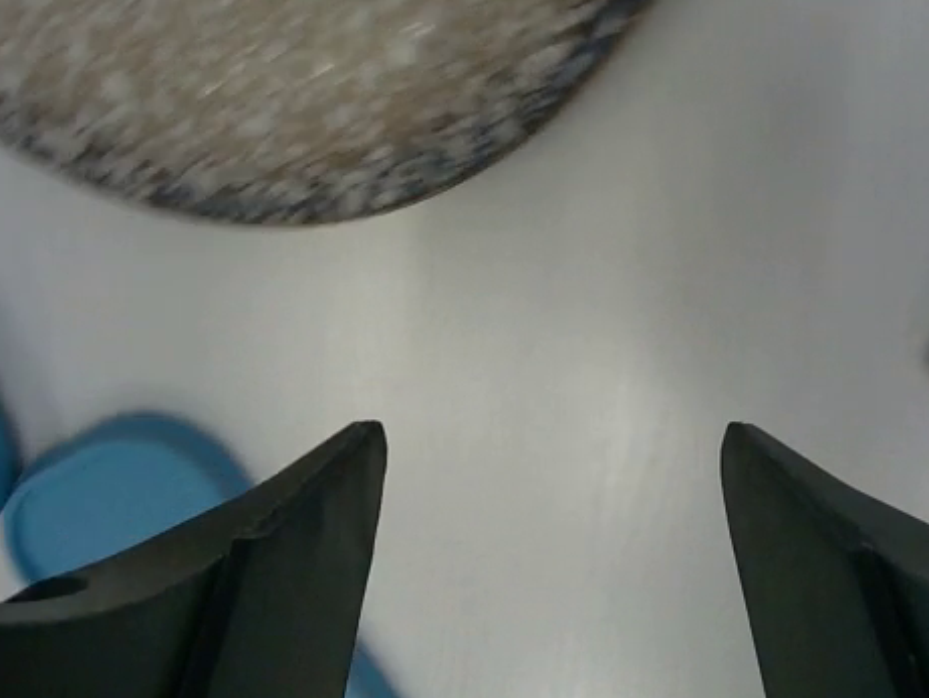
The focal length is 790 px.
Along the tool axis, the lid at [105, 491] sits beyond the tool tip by 0.06 metres.
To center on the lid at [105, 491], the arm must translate left.
